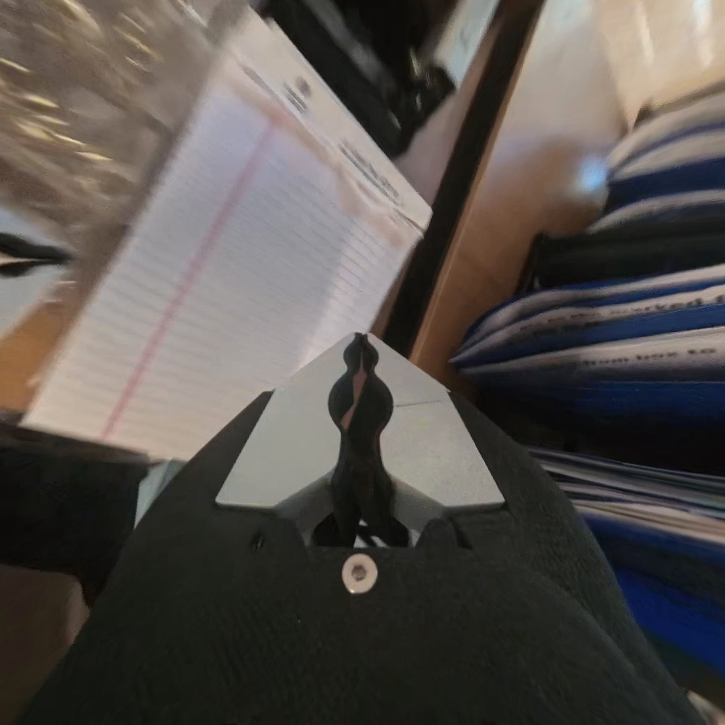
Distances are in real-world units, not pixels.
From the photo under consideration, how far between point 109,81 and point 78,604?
52.4 centimetres

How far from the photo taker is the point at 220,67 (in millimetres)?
131

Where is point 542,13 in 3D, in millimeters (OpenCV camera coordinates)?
(182, -353, 308)

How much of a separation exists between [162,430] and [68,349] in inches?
1.97

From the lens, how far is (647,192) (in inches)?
14.64

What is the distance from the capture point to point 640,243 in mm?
255

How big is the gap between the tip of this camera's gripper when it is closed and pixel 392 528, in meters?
0.110

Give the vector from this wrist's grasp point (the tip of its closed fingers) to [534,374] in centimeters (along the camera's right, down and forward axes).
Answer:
(13.0, 2.3, 7.6)

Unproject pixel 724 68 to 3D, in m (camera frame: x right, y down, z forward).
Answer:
(0.449, -0.365, 0.377)

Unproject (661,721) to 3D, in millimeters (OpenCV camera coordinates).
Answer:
(38, 45, 38)

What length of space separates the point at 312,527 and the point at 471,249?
0.920ft

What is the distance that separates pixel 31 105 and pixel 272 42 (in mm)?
101

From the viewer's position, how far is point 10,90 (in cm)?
11.7

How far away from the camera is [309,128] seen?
0.502ft

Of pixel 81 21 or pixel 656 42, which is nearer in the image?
pixel 81 21

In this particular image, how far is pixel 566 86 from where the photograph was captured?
1.143 feet

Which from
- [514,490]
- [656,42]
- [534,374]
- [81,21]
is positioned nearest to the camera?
[514,490]

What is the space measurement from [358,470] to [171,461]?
0.344ft

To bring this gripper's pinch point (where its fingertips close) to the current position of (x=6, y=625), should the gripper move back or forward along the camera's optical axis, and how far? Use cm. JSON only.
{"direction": "forward", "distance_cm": 15.2}

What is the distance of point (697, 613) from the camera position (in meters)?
0.102

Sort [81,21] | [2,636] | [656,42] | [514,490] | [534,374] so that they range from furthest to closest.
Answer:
[656,42] > [2,636] > [534,374] > [81,21] > [514,490]

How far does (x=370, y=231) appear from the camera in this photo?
18.3 cm

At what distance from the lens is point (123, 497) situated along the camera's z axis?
67.0cm

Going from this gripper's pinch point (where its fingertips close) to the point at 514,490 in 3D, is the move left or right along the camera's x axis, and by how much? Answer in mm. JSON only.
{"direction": "right", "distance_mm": 34}

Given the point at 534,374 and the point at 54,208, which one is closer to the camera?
the point at 54,208

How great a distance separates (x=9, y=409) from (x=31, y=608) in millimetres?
362

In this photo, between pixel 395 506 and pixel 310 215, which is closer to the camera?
pixel 395 506
